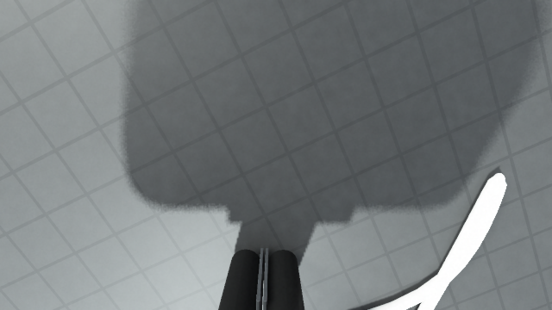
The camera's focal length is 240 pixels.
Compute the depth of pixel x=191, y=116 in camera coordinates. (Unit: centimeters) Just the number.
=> 9.6
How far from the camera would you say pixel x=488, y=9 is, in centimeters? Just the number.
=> 9.0
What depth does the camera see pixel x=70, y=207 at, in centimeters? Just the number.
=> 10.4
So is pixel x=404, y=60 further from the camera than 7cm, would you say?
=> yes
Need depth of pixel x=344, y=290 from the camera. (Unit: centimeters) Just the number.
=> 11.6
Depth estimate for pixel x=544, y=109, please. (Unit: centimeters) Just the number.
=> 9.8
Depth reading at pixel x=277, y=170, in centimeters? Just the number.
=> 10.2
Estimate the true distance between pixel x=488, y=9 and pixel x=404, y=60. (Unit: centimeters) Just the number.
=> 3.4
